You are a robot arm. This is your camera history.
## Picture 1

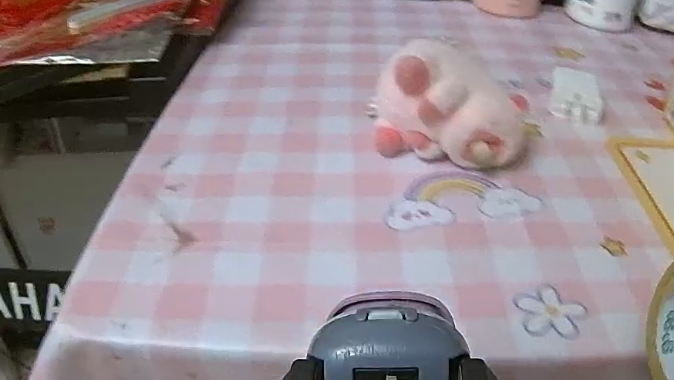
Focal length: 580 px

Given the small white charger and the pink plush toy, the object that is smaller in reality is the small white charger.
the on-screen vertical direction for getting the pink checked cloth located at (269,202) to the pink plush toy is up
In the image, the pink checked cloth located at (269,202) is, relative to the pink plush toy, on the left.
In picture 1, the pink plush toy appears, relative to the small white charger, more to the left.
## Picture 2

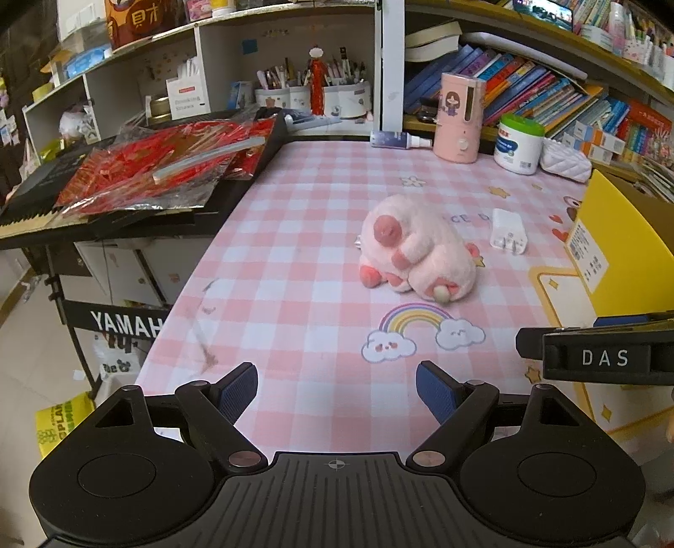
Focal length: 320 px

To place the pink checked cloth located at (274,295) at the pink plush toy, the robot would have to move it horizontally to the right in the image.
